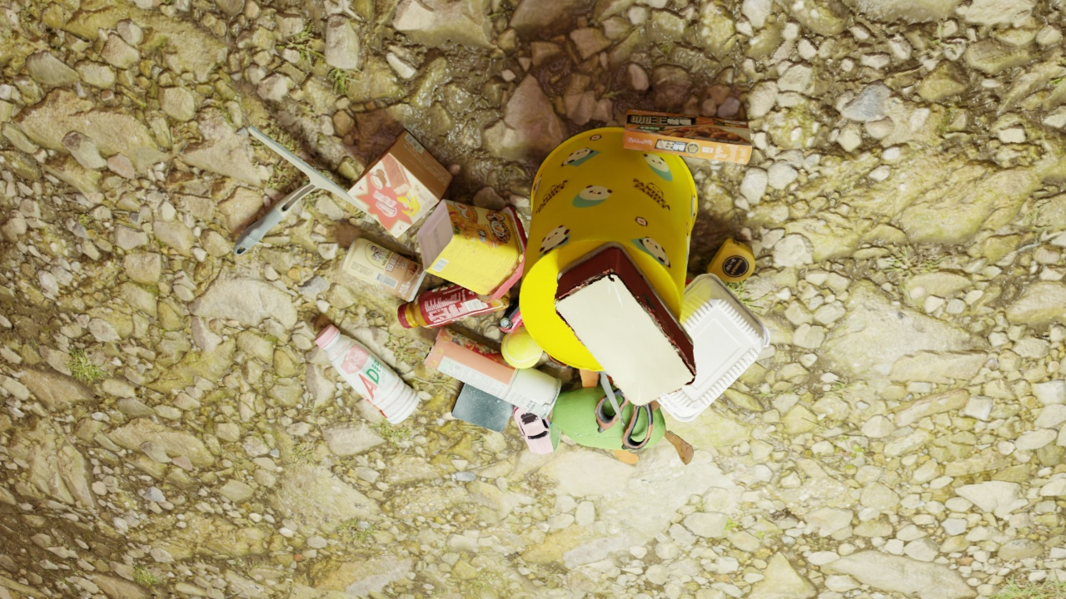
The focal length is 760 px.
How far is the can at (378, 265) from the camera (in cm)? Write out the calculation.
Edge pixels: (347, 251), (420, 285)
True size ≈ 12.1 cm
Apparent size = sqrt((420 - 347)^2 + (285 - 251)^2) = 81 px
Distance from the camera = focal length * true size / apparent size = 760 * 12.1 / 81 = 113.5 cm
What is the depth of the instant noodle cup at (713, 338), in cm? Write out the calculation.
Edge pixels: (749, 310), (658, 402)
True size ≈ 16.9 cm
Apparent size = sqrt((749 - 658)^2 + (402 - 310)^2) = 129 px
Distance from the camera = focal length * true size / apparent size = 760 * 16.9 / 129 = 99.6 cm
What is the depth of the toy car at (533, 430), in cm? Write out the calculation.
Edge pixels: (519, 407), (543, 454)
True size ≈ 8.9 cm
Apparent size = sqrt((543 - 519)^2 + (454 - 407)^2) = 53 px
Distance from the camera = focal length * true size / apparent size = 760 * 8.9 / 53 = 127.6 cm
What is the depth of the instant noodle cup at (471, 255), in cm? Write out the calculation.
Edge pixels: (417, 241), (527, 241)
True size ≈ 15.0 cm
Apparent size = 527 - 417 = 110 px
Distance from the camera = focal length * true size / apparent size = 760 * 15.0 / 110 = 103.6 cm
